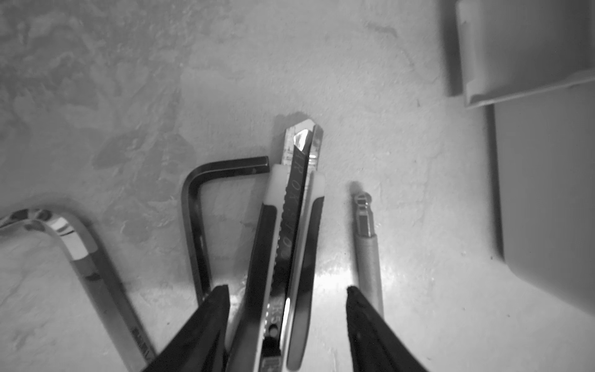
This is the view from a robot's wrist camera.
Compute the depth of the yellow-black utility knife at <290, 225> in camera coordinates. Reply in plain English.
0.103 metres from the camera.

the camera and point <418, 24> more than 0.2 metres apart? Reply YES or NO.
NO

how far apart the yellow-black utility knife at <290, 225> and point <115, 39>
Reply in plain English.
The distance is about 0.117 metres.

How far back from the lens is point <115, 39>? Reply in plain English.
Depth: 0.097 metres.

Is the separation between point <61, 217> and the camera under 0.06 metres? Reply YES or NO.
NO

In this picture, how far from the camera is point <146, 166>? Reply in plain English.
It's 0.105 metres away.

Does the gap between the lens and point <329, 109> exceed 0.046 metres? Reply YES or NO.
YES

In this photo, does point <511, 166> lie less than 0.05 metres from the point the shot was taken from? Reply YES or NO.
NO

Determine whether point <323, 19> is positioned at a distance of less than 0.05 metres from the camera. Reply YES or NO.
NO

